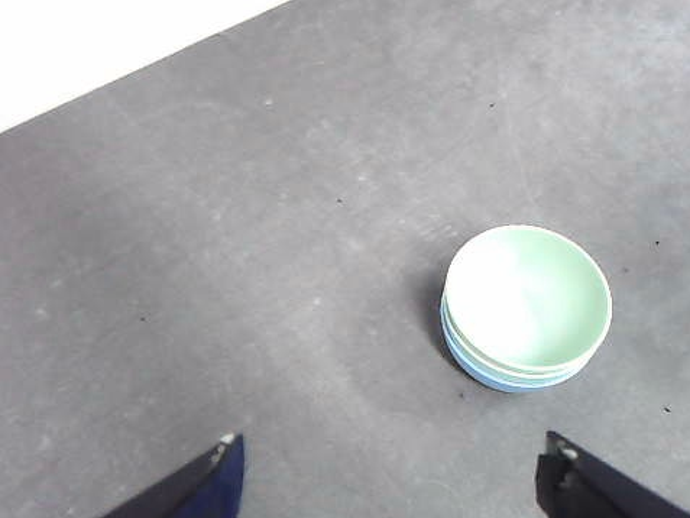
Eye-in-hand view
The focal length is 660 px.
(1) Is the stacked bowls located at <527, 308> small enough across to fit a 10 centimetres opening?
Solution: No
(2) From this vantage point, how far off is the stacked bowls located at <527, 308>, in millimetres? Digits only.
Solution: 632
